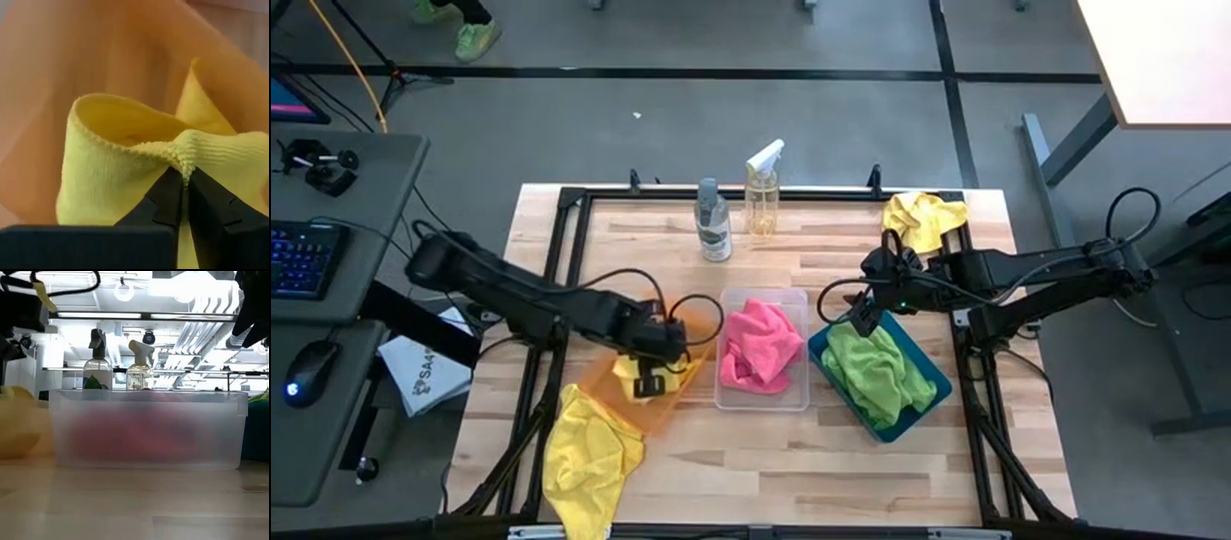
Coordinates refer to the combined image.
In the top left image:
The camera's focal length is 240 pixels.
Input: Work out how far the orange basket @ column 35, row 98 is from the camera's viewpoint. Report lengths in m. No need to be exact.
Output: Around 0.19 metres
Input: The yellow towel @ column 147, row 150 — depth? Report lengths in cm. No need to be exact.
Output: Around 10 centimetres
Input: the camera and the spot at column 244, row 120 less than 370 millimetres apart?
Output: Yes
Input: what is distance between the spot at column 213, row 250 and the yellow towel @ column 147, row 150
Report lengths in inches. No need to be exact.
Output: Around 2 inches
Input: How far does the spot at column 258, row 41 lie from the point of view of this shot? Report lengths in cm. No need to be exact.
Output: Around 17 centimetres
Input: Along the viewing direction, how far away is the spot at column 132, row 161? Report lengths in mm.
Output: Around 104 millimetres
